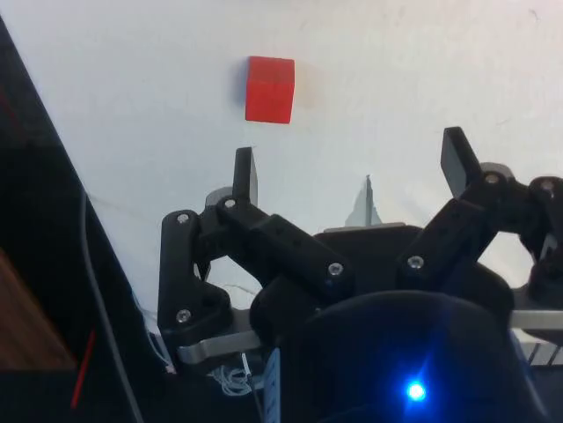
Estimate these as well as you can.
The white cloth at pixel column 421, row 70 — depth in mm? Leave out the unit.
584
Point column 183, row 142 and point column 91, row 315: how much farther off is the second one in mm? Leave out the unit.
559
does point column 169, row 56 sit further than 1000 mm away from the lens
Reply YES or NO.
NO
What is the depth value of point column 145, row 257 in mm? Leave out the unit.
820
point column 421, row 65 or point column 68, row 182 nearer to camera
point column 421, row 65
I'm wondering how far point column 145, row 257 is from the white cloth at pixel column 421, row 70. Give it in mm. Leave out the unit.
483
